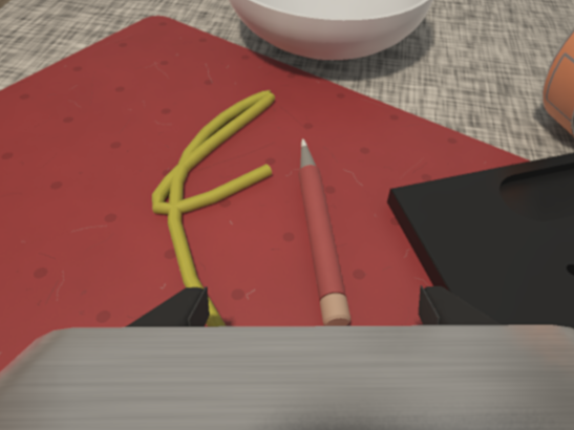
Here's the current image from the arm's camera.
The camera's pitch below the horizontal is 48 degrees.
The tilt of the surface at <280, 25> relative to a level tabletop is 80 degrees.
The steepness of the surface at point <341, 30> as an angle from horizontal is 84 degrees.
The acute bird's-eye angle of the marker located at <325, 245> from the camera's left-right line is 84 degrees.
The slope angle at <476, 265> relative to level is 0 degrees.
